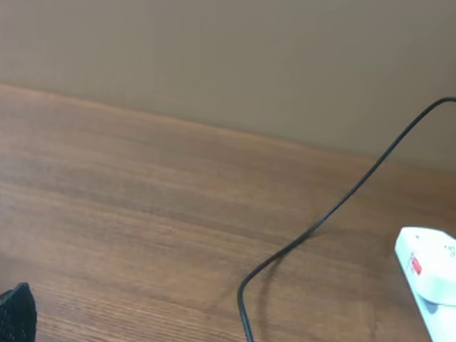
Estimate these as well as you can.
**Does the socket near <455, 295> appear on the left or right relative to the tool tip? Answer in a sentence.**
It's right for the socket near <455, 295>.

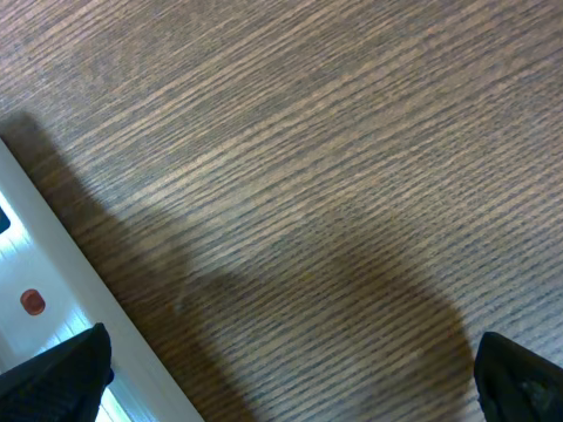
**Does the socket near <2, 264> appear on the left or right relative to the tool tip? Answer in a sentence.**
It's left for the socket near <2, 264>.

